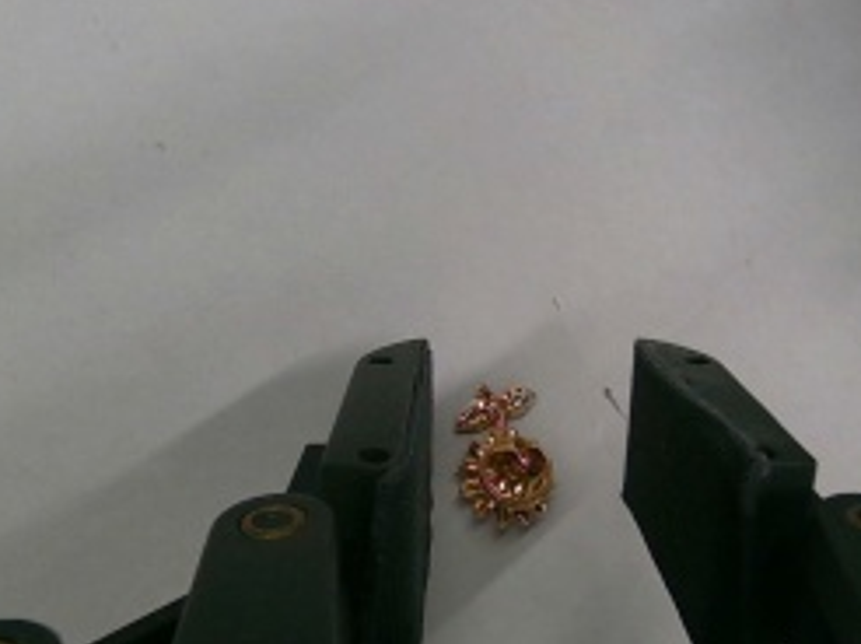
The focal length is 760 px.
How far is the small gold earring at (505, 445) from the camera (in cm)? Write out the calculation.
True size ≈ 2.1 cm
Edges: (505, 390), (505, 526)
Apparent size = 526 − 390 = 136 px
Distance = focal length × true size / apparent size = 760 × 2.1 / 136 = 11.7 cm
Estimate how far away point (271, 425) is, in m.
0.105
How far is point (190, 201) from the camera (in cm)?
10.8
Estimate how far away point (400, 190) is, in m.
0.120
